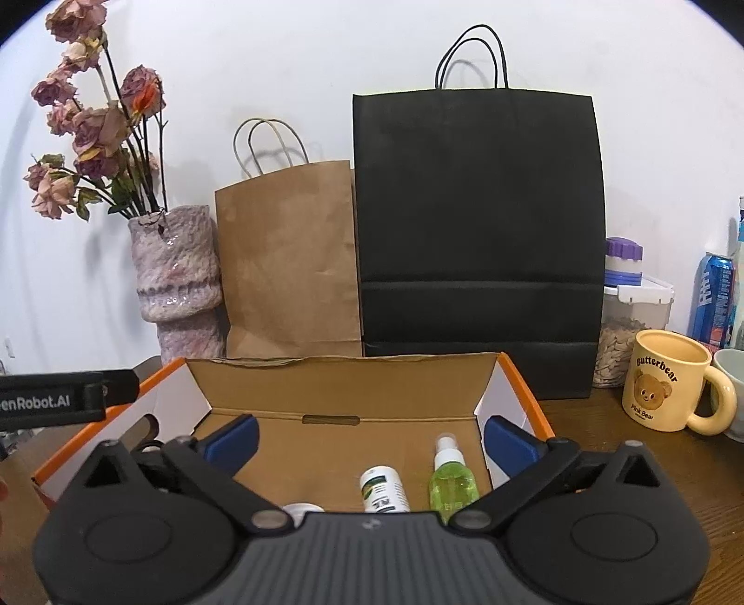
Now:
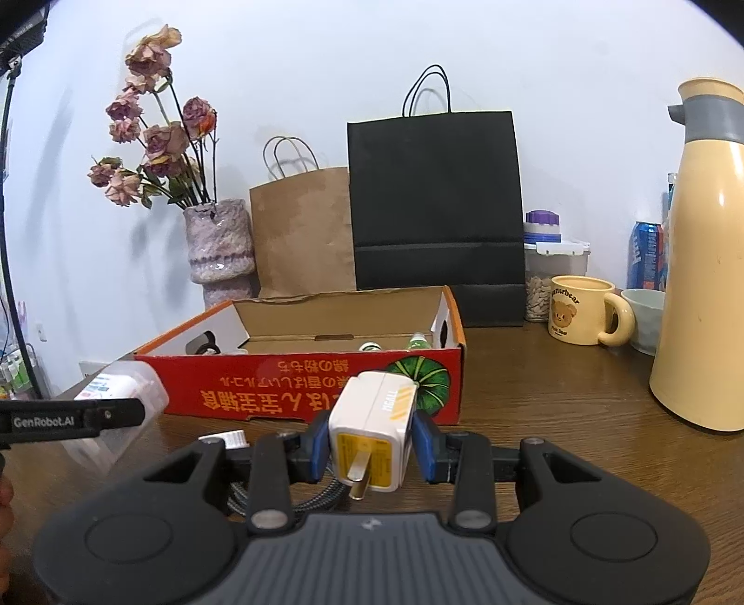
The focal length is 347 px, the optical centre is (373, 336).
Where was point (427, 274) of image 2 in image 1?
[468, 326]
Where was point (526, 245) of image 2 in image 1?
[605, 289]
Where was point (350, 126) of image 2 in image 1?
[357, 99]
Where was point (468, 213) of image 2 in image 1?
[534, 239]
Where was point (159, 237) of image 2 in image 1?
[114, 250]
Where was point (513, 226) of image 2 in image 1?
[593, 263]
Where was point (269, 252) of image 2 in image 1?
[240, 279]
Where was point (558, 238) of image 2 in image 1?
[639, 279]
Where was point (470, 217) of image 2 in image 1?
[536, 245]
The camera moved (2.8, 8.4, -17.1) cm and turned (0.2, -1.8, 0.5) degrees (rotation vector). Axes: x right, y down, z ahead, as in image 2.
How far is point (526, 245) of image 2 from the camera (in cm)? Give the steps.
Match in image 1: (605, 289)
Lens distortion: too large to triangulate
Depth by eye: about 47.1 cm
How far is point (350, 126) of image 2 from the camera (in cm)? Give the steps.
Match in image 1: (357, 99)
Lens distortion: too large to triangulate
Depth by eye: about 47.1 cm
